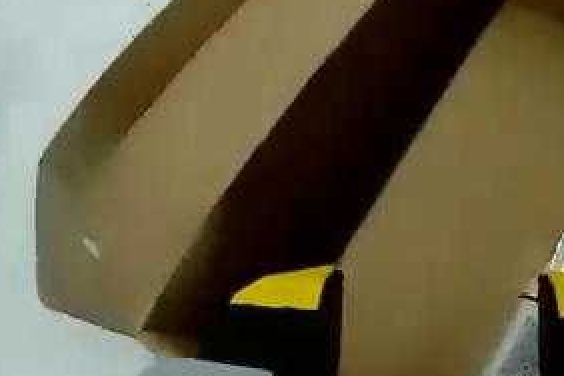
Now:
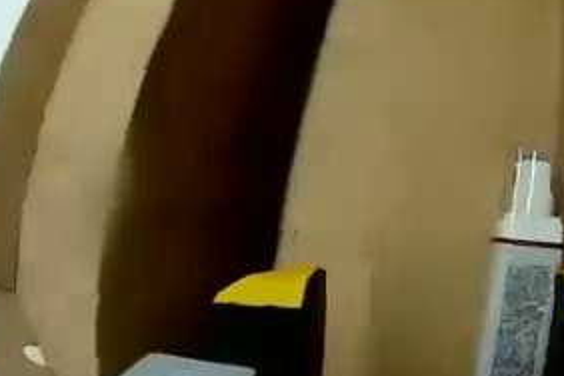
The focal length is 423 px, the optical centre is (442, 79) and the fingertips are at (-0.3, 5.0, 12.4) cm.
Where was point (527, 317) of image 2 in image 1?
[528, 363]
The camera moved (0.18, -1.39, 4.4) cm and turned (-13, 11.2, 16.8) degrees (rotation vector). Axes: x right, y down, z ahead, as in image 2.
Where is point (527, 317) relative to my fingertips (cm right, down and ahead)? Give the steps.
In image 1: (528, 363)
Lens distortion: too large to triangulate
Estimated depth ≈ 14.1 cm
Right of the camera ≈ 3.2 cm
Down from the camera ≈ 9.1 cm
Offset = (right, down, depth) − fingertips = (3.2, 9.1, 14.1) − (-0.3, 5.0, 12.4) = (3.5, 4.1, 1.7) cm
Between the fingers? no
